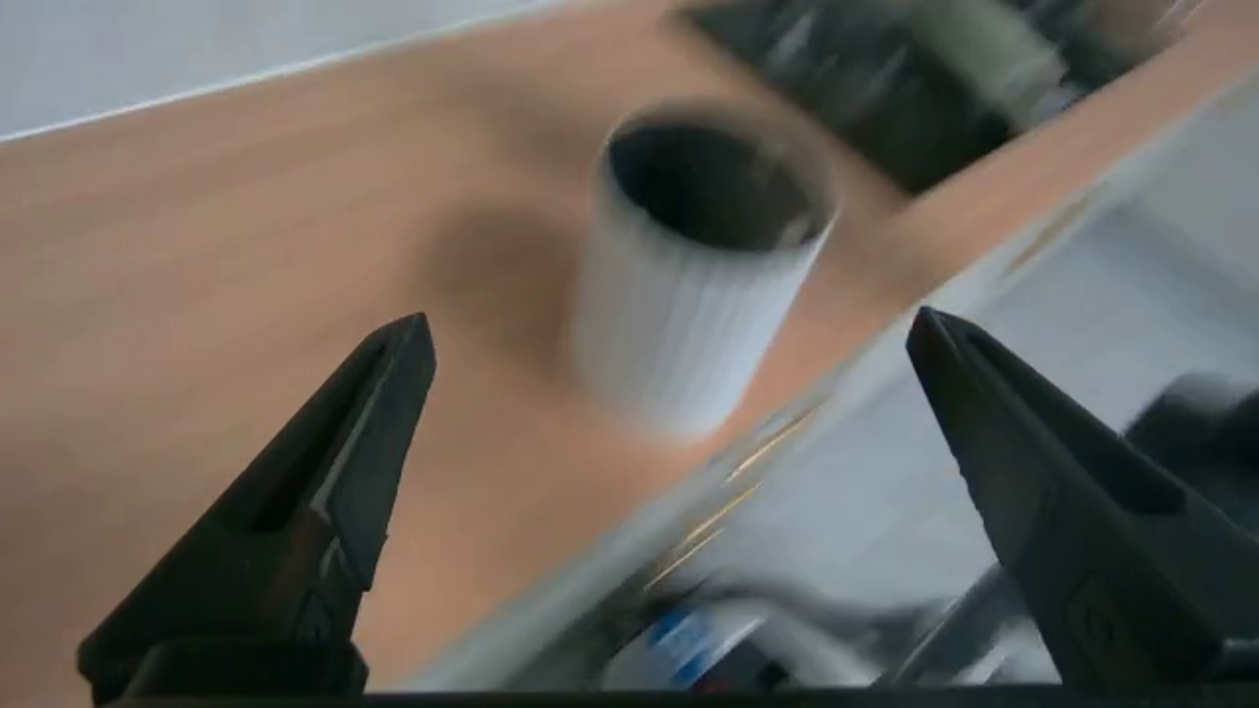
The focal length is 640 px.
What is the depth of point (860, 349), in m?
0.591
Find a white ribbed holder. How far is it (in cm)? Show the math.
Location: (683, 301)
Edges: (595, 221), (783, 315)
Size in the image = √((783 − 595)² + (315 − 221)²) = 210 px
Real size ≈ 12.7 cm
Depth = focal length × real size ÷ size in the image = 640 × 12.7 ÷ 210 = 38.7 cm
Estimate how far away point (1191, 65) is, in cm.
90.6
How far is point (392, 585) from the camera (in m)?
0.417
